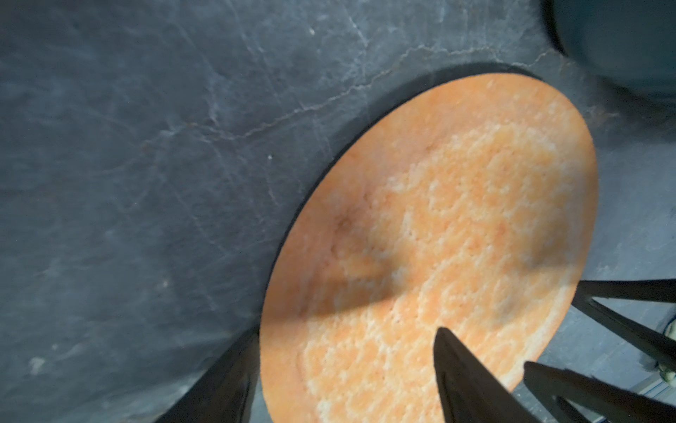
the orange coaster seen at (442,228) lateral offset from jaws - 4.6cm to the right
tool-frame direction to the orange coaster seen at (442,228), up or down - up
